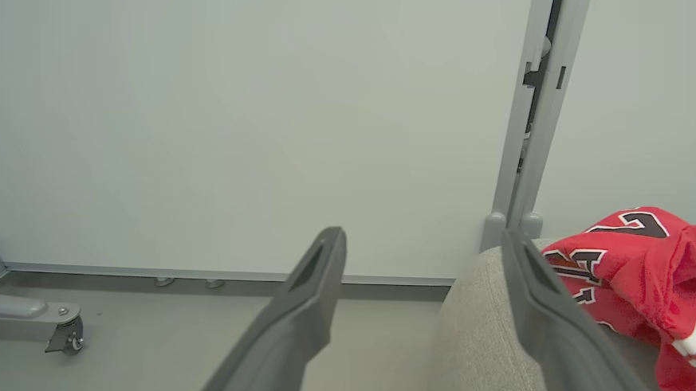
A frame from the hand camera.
Estimate how far the spot at pixel (x=128, y=181) lies from the spot at pixel (x=540, y=146) in the physical scene.
Just about 0.712 m.

From where the camera is, is the spot at pixel (x=237, y=83) the more distant one compared to the spot at pixel (x=524, y=4)?
Yes.

Tell me if the spot at pixel (x=128, y=181) is beyond 1 m from the camera.
No.

How far from the camera would you say the spot at pixel (x=203, y=135) is?
0.680 m from the camera.

